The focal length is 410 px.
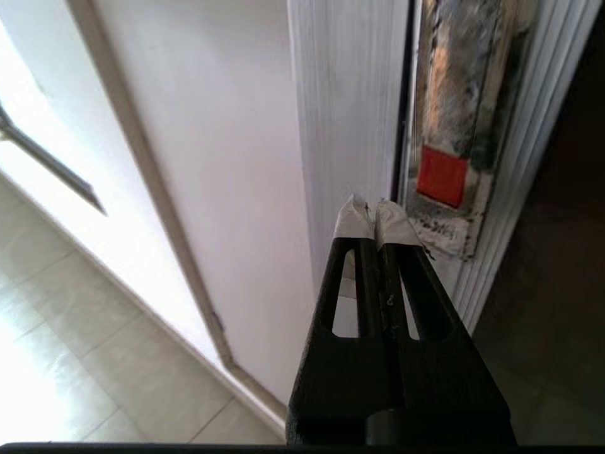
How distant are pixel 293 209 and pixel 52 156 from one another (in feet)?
3.770

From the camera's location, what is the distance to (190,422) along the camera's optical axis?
1.400 meters

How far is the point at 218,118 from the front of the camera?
1.656ft

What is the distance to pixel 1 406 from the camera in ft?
4.640

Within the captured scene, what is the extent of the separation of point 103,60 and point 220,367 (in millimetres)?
1029

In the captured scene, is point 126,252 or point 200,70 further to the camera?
point 126,252

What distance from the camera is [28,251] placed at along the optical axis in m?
1.767

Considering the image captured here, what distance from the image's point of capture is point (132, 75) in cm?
58.7

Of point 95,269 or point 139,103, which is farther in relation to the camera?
point 95,269

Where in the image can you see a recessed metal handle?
[462, 95]

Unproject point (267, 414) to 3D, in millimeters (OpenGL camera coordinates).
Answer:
(-107, -591, -1284)

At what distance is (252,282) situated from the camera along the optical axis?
754mm

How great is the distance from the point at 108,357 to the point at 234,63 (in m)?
1.427

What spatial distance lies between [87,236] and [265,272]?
1.113m

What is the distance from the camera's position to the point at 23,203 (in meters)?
1.916

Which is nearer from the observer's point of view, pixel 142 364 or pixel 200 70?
pixel 200 70

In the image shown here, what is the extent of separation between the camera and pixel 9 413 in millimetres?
1405

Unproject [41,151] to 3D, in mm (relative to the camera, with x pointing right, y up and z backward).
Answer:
(-834, 242, -1375)
